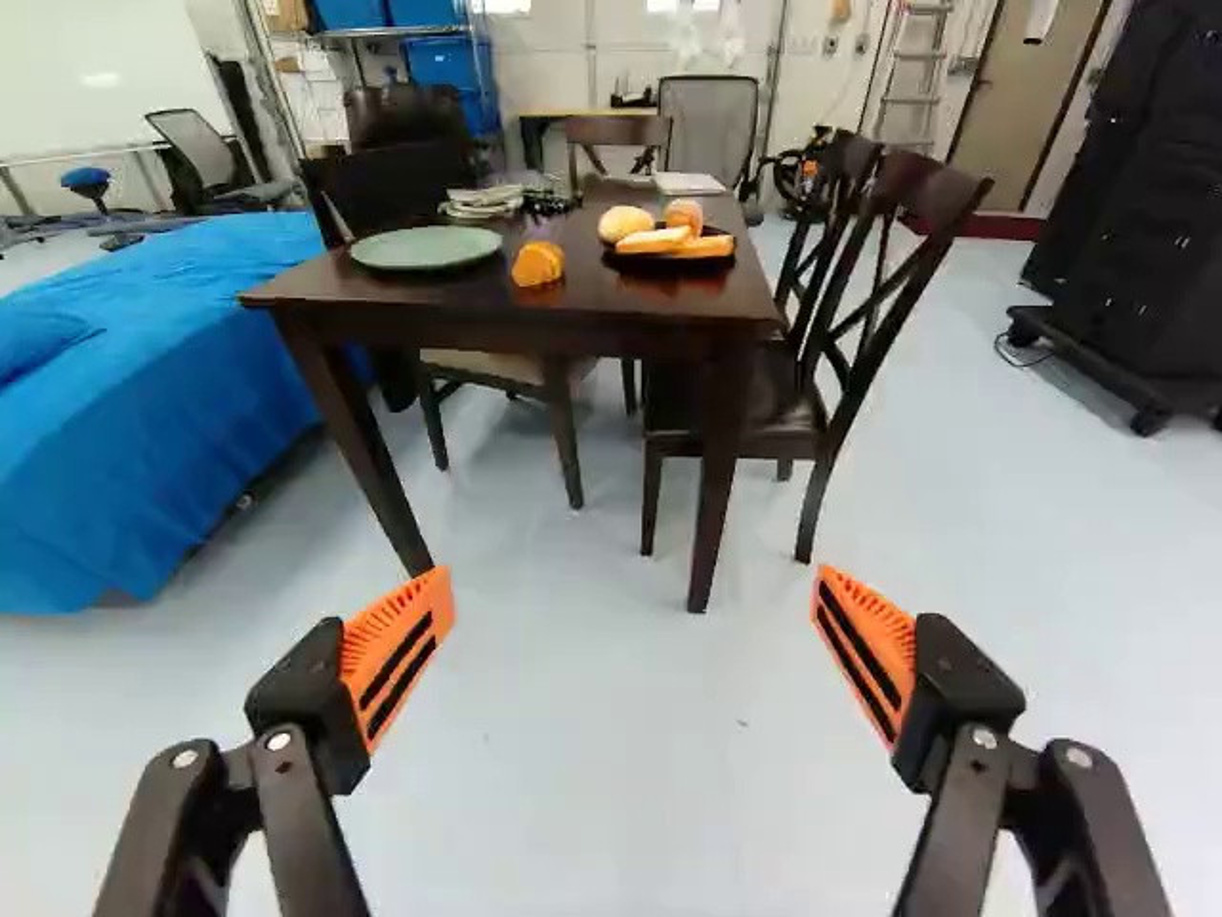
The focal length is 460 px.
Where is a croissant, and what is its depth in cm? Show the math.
Position in the image: (537, 264)
Opposite edges: (514, 263), (564, 263)
Span in pixels = 564 - 514 = 50 px
Real span ~ 7.6 cm
Distance = focal length * real span / span in pixels = 460 * 7.6 / 50 = 69.9 cm
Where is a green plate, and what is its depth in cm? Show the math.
Position in the image: (424, 245)
Opposite edges: (352, 248), (499, 248)
Span in pixels = 499 - 352 = 147 px
Real span ~ 26.1 cm
Distance = focal length * real span / span in pixels = 460 * 26.1 / 147 = 81.7 cm
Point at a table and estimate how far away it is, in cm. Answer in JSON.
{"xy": [440, 287], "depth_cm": 68.9}
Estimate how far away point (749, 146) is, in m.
2.137
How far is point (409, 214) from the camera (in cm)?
106.0
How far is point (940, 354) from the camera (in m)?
2.169
